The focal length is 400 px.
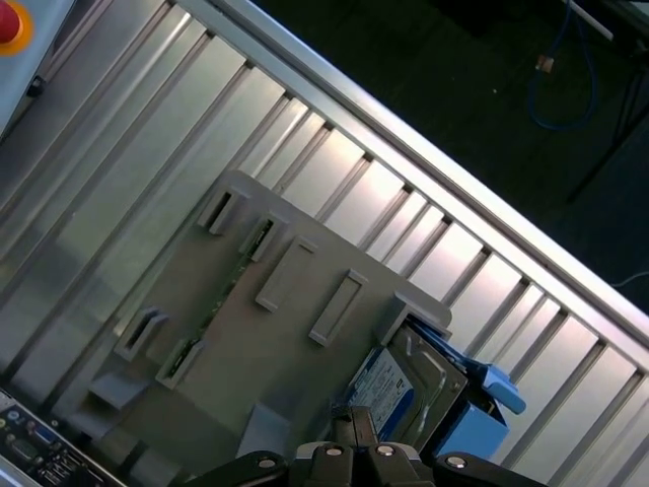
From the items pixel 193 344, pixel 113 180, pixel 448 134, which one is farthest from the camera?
pixel 448 134

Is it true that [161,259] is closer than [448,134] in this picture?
Yes

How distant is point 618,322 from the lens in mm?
322

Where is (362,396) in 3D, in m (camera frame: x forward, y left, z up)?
(0.259, -0.024, -0.096)

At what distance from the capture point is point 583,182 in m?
1.146

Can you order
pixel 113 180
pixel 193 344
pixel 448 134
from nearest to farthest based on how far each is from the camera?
pixel 193 344 → pixel 113 180 → pixel 448 134

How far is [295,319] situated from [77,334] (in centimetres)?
17.3

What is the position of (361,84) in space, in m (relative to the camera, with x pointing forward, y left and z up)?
(1.121, -0.103, 0.459)

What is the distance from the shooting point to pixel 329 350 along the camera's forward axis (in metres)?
0.308

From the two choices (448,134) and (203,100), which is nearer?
(203,100)

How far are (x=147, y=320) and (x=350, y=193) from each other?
17.9 cm

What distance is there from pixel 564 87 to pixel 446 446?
4.204ft

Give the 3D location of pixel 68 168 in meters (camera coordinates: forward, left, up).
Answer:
(0.309, 0.199, 0.062)

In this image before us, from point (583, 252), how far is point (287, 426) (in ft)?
3.800

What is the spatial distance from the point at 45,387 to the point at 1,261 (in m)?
0.104

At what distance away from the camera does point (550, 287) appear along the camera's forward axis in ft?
1.043

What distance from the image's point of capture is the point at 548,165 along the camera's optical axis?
1.141 metres

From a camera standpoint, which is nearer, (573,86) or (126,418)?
(126,418)

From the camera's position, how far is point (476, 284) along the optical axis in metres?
0.317

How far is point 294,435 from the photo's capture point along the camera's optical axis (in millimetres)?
310

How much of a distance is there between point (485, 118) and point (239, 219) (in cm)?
103.5

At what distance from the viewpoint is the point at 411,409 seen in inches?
7.44

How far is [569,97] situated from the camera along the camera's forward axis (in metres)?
1.134
